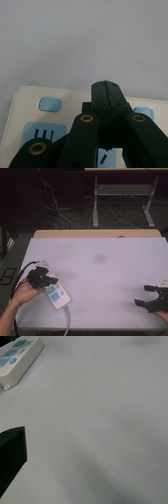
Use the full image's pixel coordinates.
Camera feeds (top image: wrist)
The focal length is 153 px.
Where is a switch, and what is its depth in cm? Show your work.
Position in the image: (50, 104)
Opposite edges: (39, 104), (60, 106)
Span in the image = √((60 − 39)² + (106 − 104)²) = 21 px
True span ≈ 1.9 cm
Depth = focal length × true span ÷ span in the image = 153 × 1.9 ÷ 21 = 13.8 cm
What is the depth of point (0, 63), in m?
0.18
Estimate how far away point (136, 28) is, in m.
0.21
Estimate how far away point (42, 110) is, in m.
0.14
